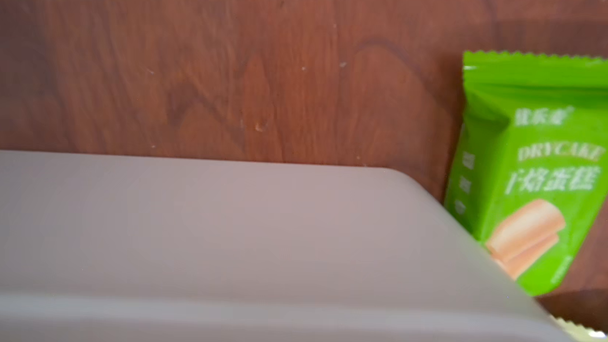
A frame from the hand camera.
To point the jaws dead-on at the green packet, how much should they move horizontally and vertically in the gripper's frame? 7.1 cm to the right; 6.2 cm up
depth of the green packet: 6.9 cm
